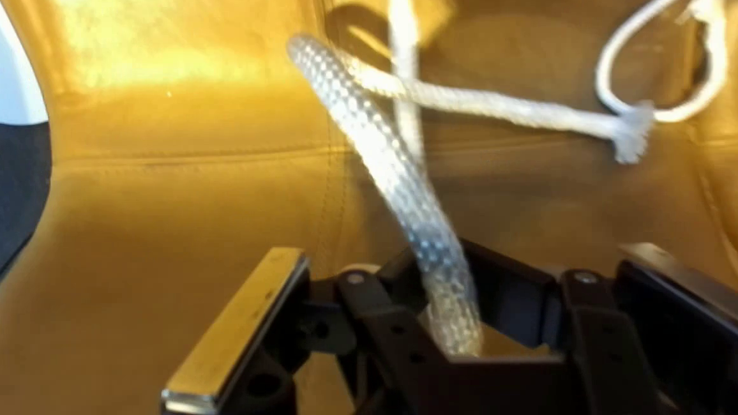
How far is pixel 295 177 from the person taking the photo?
0.32 meters

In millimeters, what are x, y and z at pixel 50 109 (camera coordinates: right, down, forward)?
(-228, -70, 328)

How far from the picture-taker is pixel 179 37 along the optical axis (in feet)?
1.02

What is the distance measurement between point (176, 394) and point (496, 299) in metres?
0.08

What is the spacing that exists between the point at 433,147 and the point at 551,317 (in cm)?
21.1

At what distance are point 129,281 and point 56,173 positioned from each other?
0.12 metres

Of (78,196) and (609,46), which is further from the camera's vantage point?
(78,196)

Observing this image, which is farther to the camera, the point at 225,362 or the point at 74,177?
the point at 74,177

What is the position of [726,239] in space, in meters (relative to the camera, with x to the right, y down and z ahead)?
(0.192, 0.017, 0.257)

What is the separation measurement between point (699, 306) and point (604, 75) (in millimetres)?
200

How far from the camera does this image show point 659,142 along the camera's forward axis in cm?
27.5

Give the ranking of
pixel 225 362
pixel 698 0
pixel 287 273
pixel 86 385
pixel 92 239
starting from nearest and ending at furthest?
1. pixel 225 362
2. pixel 287 273
3. pixel 86 385
4. pixel 698 0
5. pixel 92 239

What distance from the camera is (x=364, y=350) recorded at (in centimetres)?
10.6

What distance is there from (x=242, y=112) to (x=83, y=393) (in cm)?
19.7

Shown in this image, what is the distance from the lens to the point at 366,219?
29.3 centimetres

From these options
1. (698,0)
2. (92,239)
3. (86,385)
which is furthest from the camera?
(92,239)

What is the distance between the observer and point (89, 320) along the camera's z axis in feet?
0.82

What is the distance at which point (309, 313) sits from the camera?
0.12 meters

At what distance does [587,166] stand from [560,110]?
0.04m

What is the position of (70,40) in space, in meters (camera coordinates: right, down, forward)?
(-0.201, -0.112, 0.310)

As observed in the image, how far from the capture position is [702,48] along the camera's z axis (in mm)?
267

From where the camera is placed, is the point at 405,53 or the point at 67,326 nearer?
the point at 67,326

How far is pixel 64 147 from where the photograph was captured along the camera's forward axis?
330 millimetres
